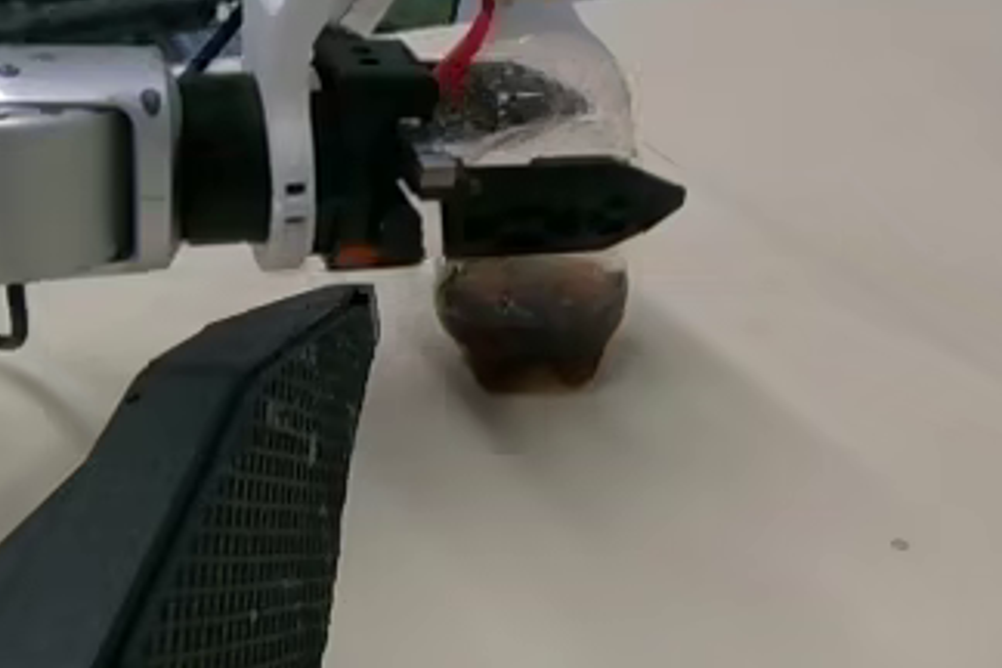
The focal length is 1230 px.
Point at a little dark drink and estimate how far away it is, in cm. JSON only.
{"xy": [530, 329], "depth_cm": 39.1}
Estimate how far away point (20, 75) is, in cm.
30.6
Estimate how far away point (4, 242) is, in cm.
29.7
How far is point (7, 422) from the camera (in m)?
0.383
